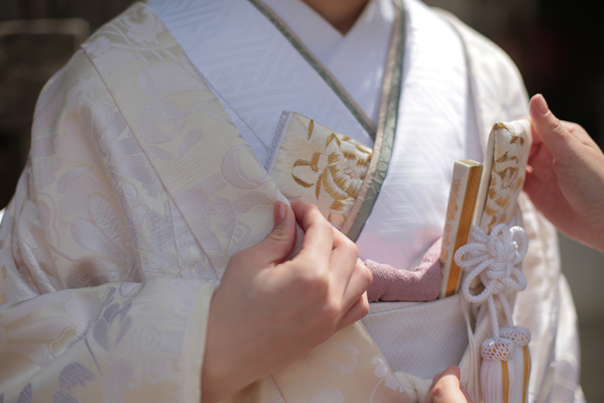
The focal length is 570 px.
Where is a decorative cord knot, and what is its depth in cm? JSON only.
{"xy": [493, 266], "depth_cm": 38.2}
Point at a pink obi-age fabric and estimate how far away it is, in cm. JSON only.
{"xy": [407, 279], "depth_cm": 37.7}
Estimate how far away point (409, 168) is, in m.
0.40
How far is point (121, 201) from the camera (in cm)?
35.8
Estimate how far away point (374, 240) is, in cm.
38.6
